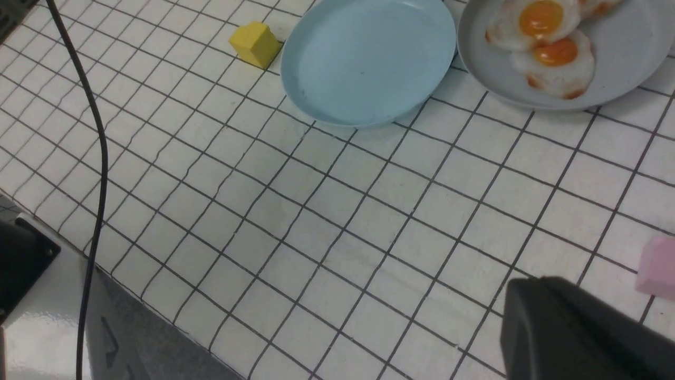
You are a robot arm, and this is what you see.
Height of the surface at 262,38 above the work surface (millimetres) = 33
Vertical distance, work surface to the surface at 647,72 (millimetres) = 16
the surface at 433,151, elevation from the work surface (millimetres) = 0
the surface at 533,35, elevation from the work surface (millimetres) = 16
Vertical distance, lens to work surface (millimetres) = 399
